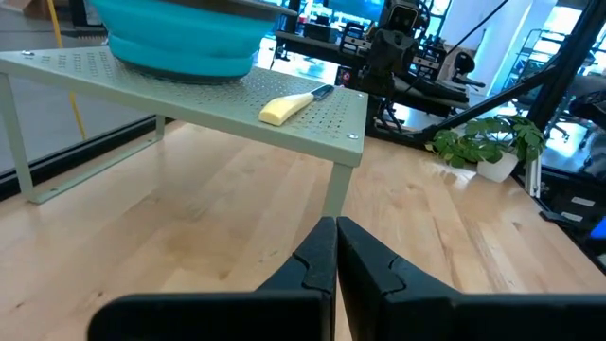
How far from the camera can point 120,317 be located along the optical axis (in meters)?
0.036

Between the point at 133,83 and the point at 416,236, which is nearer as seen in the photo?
the point at 133,83

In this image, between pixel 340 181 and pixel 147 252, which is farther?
pixel 147 252

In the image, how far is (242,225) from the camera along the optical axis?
363mm

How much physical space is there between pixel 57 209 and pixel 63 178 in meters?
0.065

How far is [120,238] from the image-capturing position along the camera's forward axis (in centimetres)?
30.7

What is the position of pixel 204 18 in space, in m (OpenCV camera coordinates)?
(-0.081, -0.124, 0.244)

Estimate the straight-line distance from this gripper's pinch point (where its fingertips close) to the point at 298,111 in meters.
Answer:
0.187

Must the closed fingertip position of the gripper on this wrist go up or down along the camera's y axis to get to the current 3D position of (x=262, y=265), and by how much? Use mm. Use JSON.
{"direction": "down", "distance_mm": 75}

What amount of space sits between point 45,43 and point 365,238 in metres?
5.547

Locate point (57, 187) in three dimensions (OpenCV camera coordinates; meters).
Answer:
(-0.290, 0.016, 0.354)

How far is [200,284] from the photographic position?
0.911 feet

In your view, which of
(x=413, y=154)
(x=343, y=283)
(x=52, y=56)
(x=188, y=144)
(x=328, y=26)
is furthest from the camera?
(x=328, y=26)

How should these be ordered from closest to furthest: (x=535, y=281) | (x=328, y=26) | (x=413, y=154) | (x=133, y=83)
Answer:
(x=133, y=83) < (x=535, y=281) < (x=413, y=154) < (x=328, y=26)

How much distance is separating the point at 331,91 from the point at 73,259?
0.325m

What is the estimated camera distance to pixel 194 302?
35 mm

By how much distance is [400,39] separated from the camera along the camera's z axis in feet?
1.687

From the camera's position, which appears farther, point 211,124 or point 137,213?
point 137,213

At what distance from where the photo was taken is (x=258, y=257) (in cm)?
32.3

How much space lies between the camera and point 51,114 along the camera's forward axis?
2425 mm

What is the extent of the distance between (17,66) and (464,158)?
701 mm

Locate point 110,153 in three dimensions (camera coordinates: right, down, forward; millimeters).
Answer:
(-285, -29, 444)

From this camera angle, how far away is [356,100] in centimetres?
36.9

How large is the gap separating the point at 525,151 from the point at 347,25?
42.1 centimetres

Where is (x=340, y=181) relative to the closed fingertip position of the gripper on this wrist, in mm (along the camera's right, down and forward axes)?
(16, -13, 124)

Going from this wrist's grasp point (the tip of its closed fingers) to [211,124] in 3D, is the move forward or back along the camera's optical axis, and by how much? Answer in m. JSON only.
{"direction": "forward", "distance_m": 0.124}

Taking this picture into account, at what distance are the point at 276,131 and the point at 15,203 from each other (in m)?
0.308
